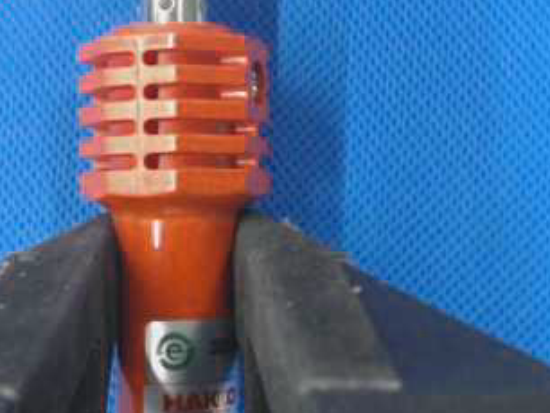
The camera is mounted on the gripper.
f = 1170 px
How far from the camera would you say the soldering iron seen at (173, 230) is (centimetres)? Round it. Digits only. 15
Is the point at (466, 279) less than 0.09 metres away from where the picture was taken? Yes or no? No
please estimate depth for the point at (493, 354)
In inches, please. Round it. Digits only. 4
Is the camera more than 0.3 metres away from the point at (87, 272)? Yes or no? No
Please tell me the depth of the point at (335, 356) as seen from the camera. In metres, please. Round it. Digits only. 0.10
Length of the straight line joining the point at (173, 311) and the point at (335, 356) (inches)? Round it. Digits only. 2
